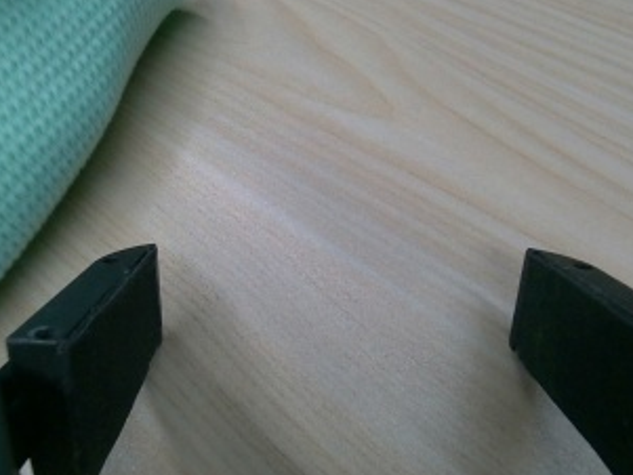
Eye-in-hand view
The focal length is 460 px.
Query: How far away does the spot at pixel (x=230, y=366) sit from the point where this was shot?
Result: Somewhere near 10 centimetres.
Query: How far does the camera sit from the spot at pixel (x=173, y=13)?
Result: The spot at pixel (x=173, y=13) sits about 15 centimetres away.
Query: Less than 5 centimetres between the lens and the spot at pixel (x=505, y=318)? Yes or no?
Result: No
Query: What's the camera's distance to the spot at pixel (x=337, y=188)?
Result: Maybe 12 centimetres.
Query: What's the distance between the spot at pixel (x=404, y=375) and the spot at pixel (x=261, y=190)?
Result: It comes to 6 centimetres.
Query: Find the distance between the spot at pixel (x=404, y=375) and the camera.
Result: 10 centimetres or so.
